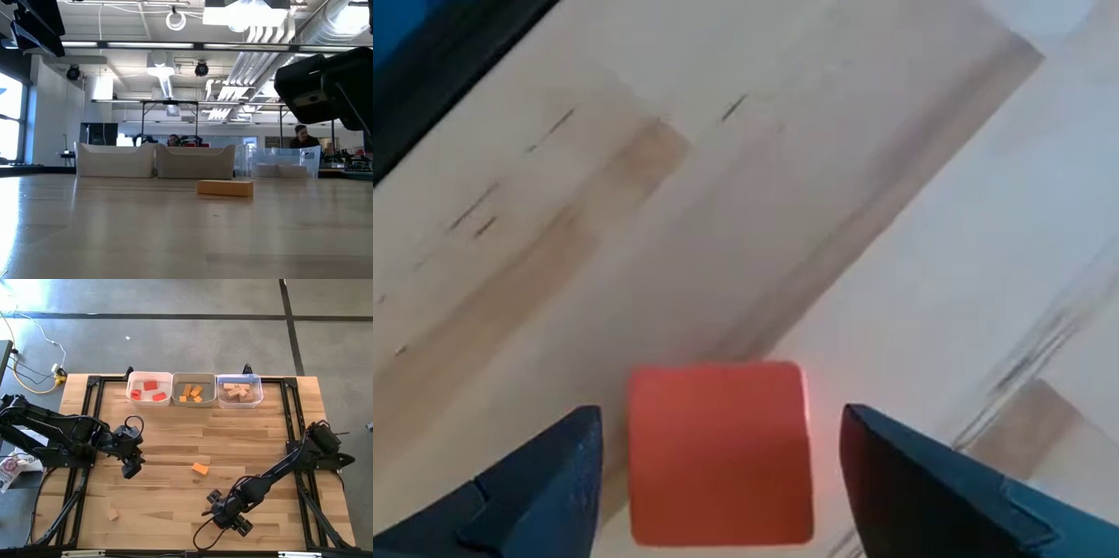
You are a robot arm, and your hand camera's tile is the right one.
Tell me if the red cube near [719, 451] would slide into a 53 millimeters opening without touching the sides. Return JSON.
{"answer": true}
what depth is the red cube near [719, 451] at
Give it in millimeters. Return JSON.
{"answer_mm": 99}
